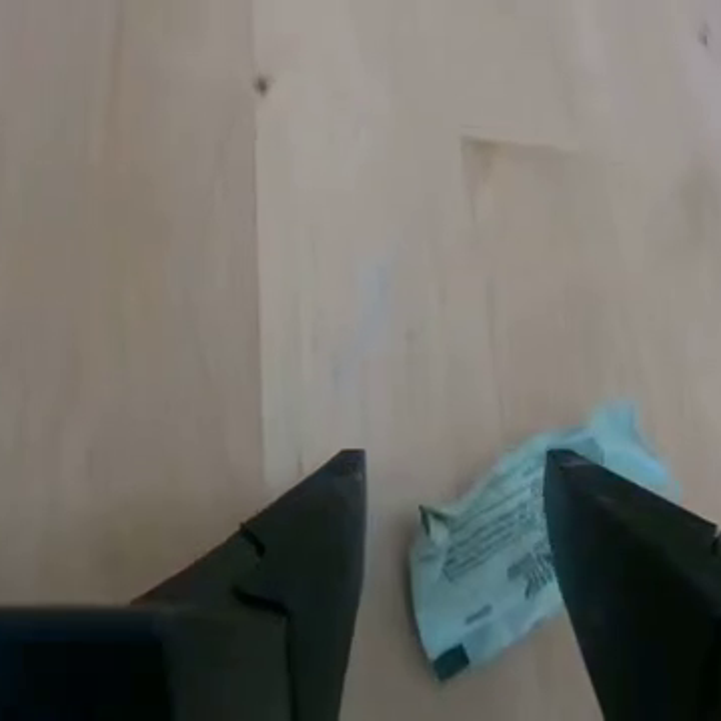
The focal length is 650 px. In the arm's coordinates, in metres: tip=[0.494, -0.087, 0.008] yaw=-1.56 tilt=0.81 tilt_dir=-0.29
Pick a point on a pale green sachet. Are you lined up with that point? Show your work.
Pale green sachet: pixel (517, 551)
Where the gripper would land if it went straight down: (426, 489)
Error right in the picture ≈ 0.018 m
Error up in the picture ≈ -0.010 m
Picture right, in the arm's axes = (cos(yaw), sin(yaw)) = (cos(-1.56), sin(-1.56)) = (0.011, -1.000)
Picture up, in the arm's axes = (-sin(yaw), cos(yaw)) = (1.000, 0.011)
Move = error right × picture right + error up × picture up = 0.018 × (0.011, -1.000) + (-0.010) × (1.000, 0.011) = (-0.010, -0.018) m
New position = tip + move = (0.494, -0.087) + (-0.010, -0.018) = (0.484, -0.105) m
Distance to move = √((-0.010)² + (-0.018)²) = 0.021 m
Lined up (within 0.02 m)? 0.021 ≥ 0.02, so no
